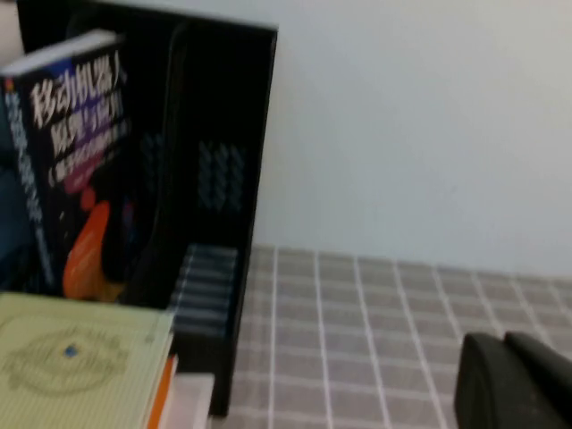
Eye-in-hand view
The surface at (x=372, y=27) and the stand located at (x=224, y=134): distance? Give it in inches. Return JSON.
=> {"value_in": 6.9}
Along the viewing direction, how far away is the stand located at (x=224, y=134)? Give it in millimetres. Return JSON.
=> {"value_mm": 543}
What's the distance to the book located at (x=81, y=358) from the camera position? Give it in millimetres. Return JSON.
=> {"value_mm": 338}
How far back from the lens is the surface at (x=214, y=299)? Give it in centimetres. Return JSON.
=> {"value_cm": 54.3}
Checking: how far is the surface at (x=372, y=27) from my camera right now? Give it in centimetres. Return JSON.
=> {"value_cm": 52.0}
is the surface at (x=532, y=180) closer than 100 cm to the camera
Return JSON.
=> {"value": true}
